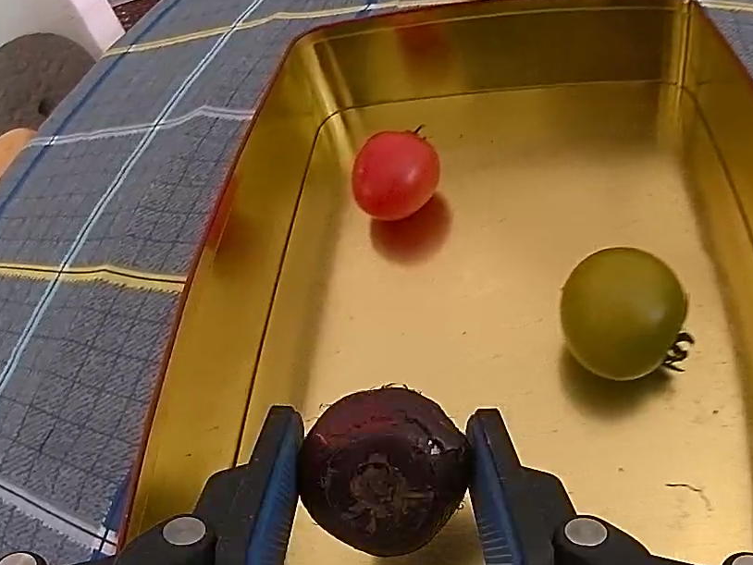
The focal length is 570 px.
Query: A vertical line sweeps across the photo from right to left. Which does it reach last, the red tomato-like fruit near (396, 167) or the green round fruit near (622, 305)?
Result: The red tomato-like fruit
Query: If the wrist rolled 180 degrees so the camera is upside down, would the green round fruit near (622, 305) show up to the left or right of the red tomato-like fruit near (396, 167)?
Result: Left
Query: Scanning this photo from bottom to top, which of the green round fruit near (622, 305) or the red tomato-like fruit near (396, 167) do you reach last?
Result: The red tomato-like fruit
